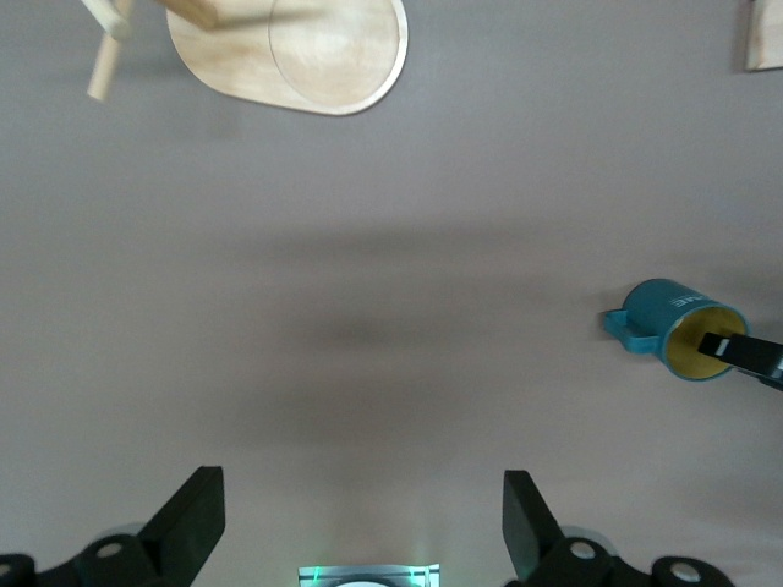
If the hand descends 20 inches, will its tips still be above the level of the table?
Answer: No
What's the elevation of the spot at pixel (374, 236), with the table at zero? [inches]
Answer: It's 0.0 inches up.
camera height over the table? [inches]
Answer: The camera is at 19.5 inches.
